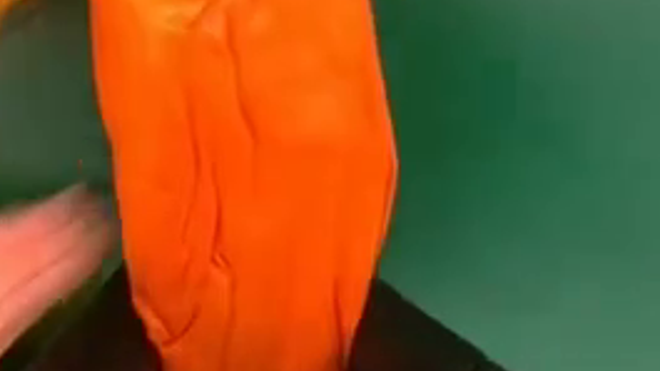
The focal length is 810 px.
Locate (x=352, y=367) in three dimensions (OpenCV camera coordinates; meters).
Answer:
(0.002, 0.018, 0.082)

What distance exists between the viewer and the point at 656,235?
0.13 m

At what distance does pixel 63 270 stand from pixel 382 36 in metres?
0.05

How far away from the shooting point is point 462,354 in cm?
7.8

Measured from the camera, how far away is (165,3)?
75 millimetres

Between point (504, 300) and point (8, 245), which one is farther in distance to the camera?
point (504, 300)

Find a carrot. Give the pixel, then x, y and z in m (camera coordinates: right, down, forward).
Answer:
[235, 108], at (-0.009, -0.008, 0.078)

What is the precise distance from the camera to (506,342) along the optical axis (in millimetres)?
133

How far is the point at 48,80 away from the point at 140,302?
47 mm

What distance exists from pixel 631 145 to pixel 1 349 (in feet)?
0.30

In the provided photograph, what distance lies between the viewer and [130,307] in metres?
0.08

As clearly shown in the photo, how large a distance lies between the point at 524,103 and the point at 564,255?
2.5cm

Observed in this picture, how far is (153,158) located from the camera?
0.256ft

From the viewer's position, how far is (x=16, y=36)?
0.359 ft

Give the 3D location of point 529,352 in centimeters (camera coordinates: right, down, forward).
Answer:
(3.0, 2.5, 13.4)

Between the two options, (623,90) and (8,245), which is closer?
(8,245)

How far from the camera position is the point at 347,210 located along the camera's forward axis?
83mm

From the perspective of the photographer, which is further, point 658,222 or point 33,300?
point 658,222
